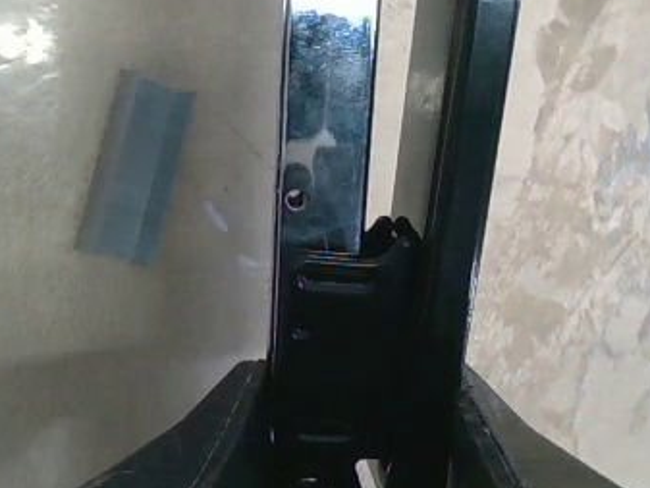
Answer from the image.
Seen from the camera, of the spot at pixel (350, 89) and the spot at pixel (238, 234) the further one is the spot at pixel (238, 234).
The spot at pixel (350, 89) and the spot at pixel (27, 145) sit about 6.2 cm from each other.
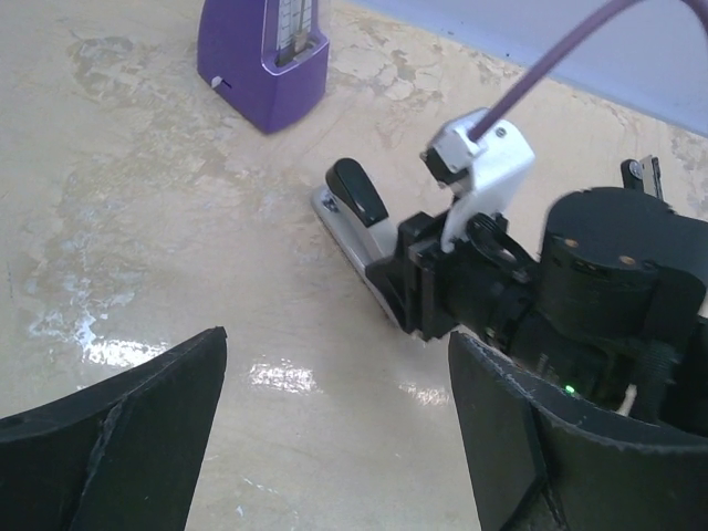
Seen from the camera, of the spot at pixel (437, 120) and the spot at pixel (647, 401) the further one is the spot at pixel (437, 120).
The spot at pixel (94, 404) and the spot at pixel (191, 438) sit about 4.0 cm from each other.
